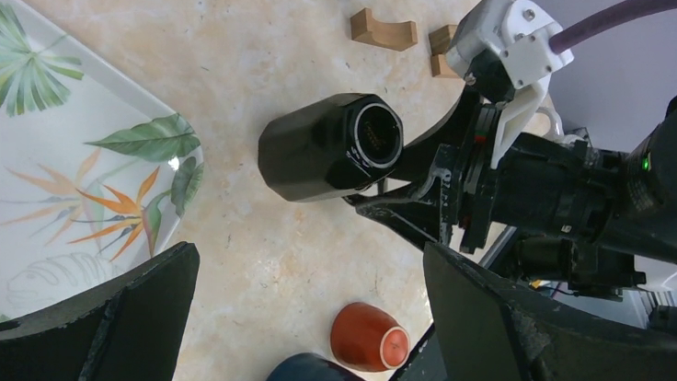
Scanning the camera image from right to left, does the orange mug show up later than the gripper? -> No
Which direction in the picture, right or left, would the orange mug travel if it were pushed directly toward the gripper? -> Left
